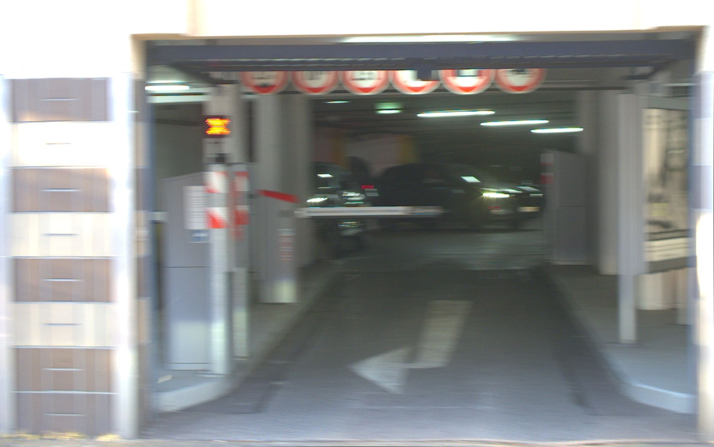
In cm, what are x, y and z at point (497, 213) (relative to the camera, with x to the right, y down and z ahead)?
(336, -12, 3002)

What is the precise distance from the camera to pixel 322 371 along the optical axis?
31.7 feet

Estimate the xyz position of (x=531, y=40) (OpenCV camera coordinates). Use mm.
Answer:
(988, -990, 7123)

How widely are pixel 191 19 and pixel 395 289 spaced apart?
8.06m

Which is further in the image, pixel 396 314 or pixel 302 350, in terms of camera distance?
pixel 396 314

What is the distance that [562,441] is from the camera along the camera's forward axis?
7.25 meters

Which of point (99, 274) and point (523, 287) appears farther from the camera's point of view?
point (523, 287)

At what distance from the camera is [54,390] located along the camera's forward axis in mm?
7197

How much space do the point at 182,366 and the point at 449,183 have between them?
21665mm

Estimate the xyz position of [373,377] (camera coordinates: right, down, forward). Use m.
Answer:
(0.14, 1.18, 9.51)

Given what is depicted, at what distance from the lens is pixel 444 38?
7116 mm

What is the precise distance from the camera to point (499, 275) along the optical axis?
16120 mm

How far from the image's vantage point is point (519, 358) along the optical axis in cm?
1017

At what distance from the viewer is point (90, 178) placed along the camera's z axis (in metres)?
7.15

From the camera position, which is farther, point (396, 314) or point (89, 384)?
point (396, 314)

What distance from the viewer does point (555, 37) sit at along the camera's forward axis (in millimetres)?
7068

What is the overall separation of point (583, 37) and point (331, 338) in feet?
16.2

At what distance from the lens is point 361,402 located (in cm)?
851

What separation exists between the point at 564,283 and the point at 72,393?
8741 millimetres

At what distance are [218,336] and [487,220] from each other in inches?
829

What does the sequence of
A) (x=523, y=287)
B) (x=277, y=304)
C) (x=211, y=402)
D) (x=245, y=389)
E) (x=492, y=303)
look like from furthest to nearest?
(x=523, y=287) → (x=492, y=303) → (x=277, y=304) → (x=245, y=389) → (x=211, y=402)

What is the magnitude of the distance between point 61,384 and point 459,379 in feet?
10.5

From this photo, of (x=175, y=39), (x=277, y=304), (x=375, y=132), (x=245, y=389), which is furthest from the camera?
(x=375, y=132)
